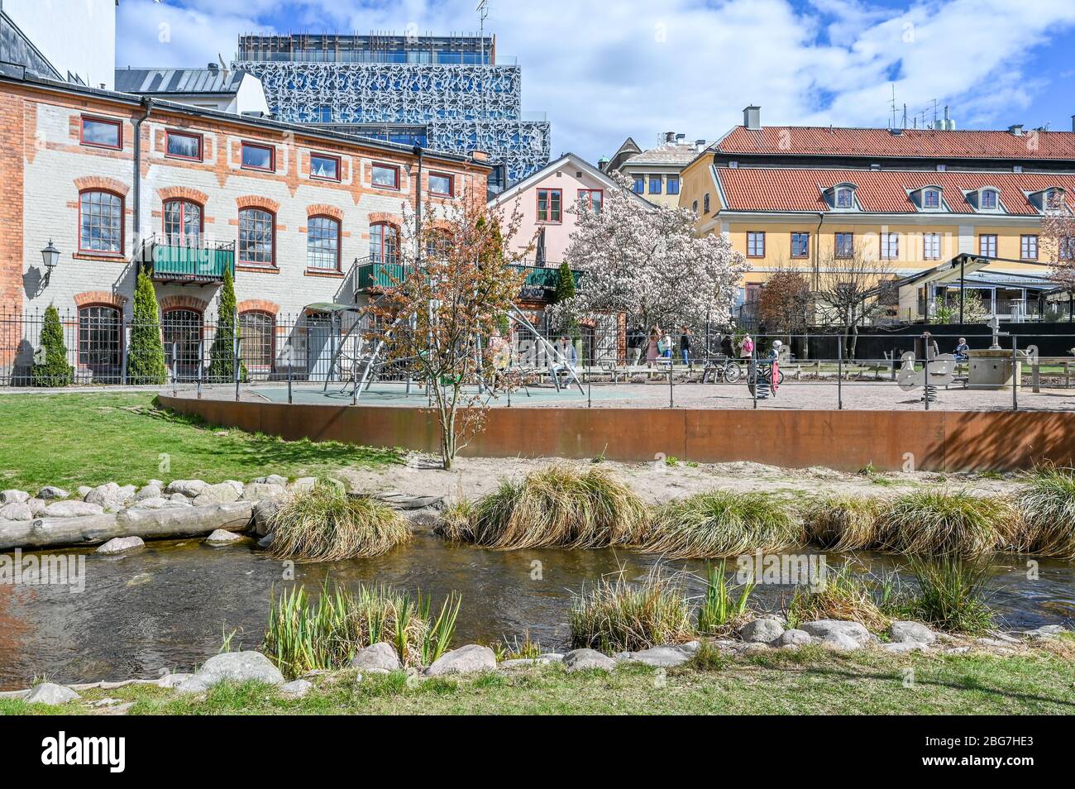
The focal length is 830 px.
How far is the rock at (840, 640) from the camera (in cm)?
602.3
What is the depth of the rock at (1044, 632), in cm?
668.8
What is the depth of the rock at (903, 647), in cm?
592.6
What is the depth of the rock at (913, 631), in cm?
648.4
